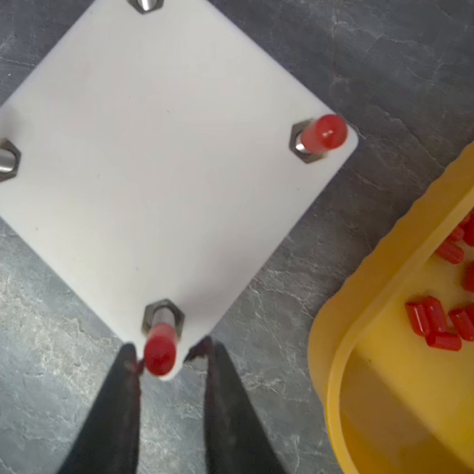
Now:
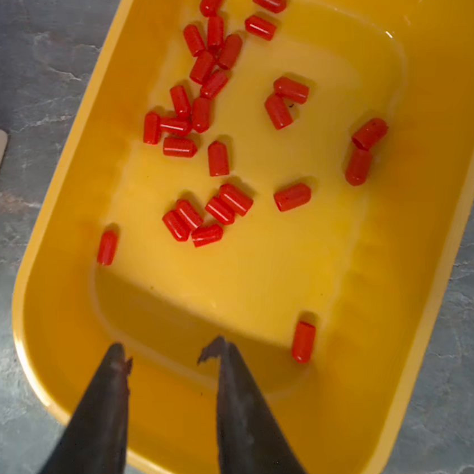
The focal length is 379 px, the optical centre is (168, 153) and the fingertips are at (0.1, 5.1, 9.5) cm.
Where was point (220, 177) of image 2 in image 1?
[472, 294]
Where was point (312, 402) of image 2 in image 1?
out of view
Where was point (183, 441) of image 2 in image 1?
out of view
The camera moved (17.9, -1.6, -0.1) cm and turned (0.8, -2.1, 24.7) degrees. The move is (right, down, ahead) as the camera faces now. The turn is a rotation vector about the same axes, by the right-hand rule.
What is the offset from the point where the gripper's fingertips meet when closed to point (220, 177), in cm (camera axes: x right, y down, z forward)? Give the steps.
Same point in image 1: (472, 294)
Lens distortion: small
With the camera's turn undone = (472, 294) rotated by (-0.8, 2.1, -24.7) degrees = (530, 156)
Disparity in x = 530 - 220 = 310 px
Pixels from centre = 530 - 168 = 362 px
Depth = (focal length * move right - pixels from centre * move ahead) / disparity = (379 * 17.9 - 362 * (-0.1)) / 310 = (6784.1 - (-36.2)) / 310 = 6820.3 / 310 = 22.0 cm
Right of the camera = (x - centre x) * depth / focal length = (220 - 168) * 22.0 / 379 = 3.0 cm
Down from the camera = (y - centre y) * depth / focal length = (177 - 153) * 22.0 / 379 = 1.4 cm
From the fingertips = (right, down, depth) - fingertips = (3.0, 1.4, 22.0) - (0.1, 5.1, 9.5) = (2.9, -3.7, 12.5) cm
If I closed now, would that point be between the fingertips? no
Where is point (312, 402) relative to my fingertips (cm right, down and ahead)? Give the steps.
Same point in image 1: out of view, so can't triangulate
Depth ~ 20.1 cm
Right of the camera ~ 7.7 cm
Down from the camera ~ 12.3 cm
From the fingertips = (right, down, depth) - fingertips = (7.7, 12.3, 20.1) - (0.1, 5.1, 9.5) = (7.6, 7.2, 10.6) cm
If I closed now, would that point be between the fingertips? no
